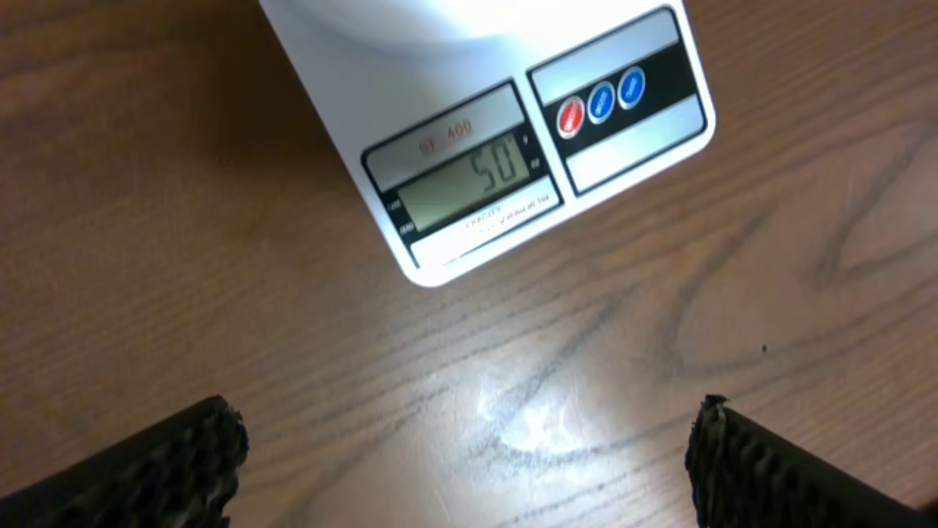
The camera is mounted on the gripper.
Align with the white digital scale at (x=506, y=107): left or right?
Right.
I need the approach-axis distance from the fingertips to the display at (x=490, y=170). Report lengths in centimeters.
12 cm.
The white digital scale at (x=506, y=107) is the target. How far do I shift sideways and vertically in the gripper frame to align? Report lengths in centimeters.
Right 1 cm; up 5 cm.
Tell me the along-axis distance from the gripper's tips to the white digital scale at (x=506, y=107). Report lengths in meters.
0.12 m.
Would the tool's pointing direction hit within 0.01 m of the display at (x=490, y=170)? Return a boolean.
False
